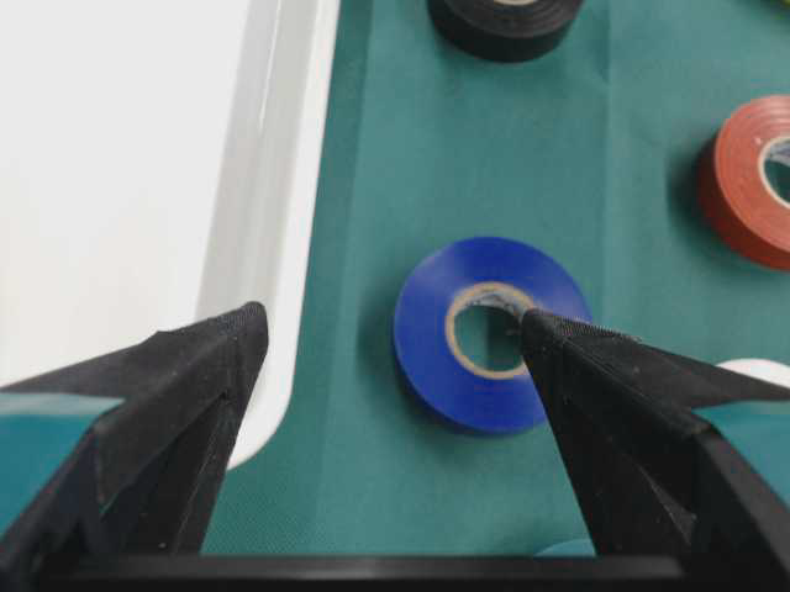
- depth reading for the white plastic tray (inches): 12.2
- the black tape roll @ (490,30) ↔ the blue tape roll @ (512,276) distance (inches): 4.4
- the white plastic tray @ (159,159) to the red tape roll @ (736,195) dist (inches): 9.2
